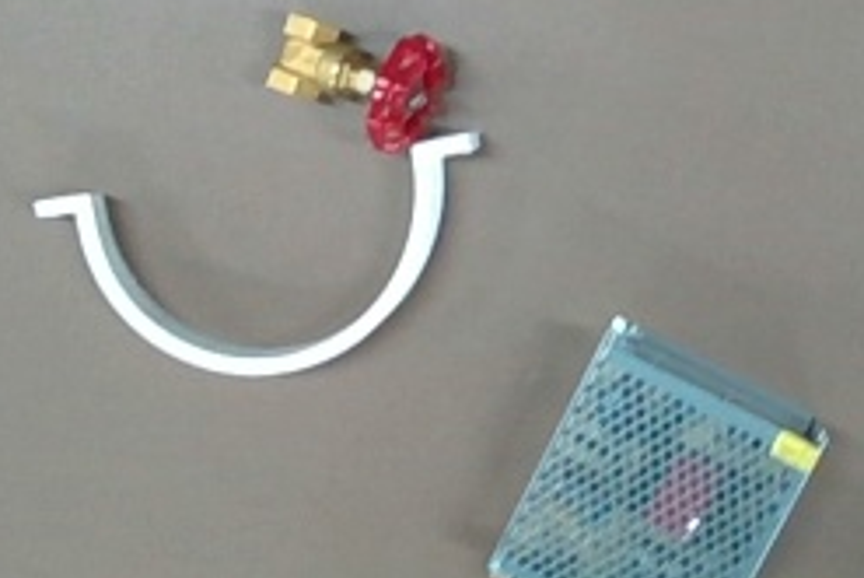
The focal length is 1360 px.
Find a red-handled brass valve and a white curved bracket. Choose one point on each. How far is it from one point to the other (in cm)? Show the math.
Red-handled brass valve: pixel (320, 68), depth ≈ 58.0 cm
White curved bracket: pixel (187, 345), depth ≈ 61.3 cm
Offset in the image plane ≈ 13.7 cm
Depth offset = 61.3 − 58.0 = 3.3 cm
Distance = √(offset in the image plane² + depth offset²) = √(13.7² + 3.3²) = 14.1 cm
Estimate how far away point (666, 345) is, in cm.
59.6
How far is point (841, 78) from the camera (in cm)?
58.0
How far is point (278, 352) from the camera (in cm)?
61.3
